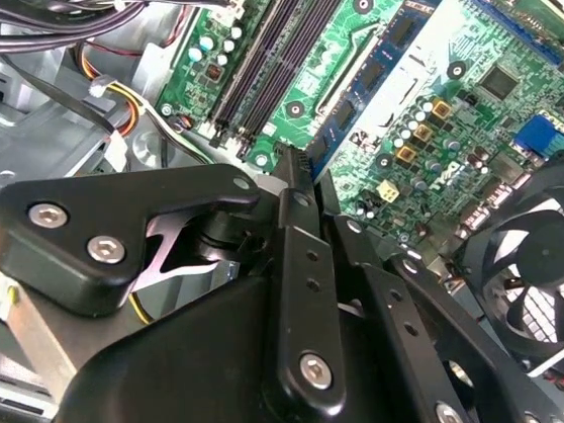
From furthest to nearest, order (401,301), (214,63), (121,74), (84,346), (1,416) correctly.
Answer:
(121,74), (214,63), (1,416), (401,301), (84,346)

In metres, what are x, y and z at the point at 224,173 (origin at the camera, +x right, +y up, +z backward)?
(-0.016, 0.011, -0.114)

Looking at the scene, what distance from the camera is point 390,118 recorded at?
0.264 m

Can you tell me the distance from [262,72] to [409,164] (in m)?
0.124

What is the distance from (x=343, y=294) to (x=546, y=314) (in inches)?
6.06

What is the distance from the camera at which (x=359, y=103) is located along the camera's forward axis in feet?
0.481

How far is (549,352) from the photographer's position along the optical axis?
7.46 inches

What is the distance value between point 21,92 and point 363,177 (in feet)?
0.792

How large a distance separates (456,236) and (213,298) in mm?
248

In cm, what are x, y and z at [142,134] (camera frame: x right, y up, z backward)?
(-9.9, 5.5, -27.9)

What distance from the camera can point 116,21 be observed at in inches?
7.40

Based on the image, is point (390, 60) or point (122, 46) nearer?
point (390, 60)

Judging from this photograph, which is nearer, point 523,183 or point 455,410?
point 455,410

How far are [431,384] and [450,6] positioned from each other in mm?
233

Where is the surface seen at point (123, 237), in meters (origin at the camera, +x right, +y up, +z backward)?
(-0.030, -0.005, -0.076)

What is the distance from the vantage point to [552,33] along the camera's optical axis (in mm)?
201

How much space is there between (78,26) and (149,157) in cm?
11.9

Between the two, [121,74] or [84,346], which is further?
[121,74]

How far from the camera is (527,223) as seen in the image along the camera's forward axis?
0.766 feet

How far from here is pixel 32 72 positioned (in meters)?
0.199

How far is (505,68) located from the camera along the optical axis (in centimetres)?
25.5

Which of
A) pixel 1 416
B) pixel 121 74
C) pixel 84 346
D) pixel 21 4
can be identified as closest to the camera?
pixel 84 346

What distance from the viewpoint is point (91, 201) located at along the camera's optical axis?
79 mm
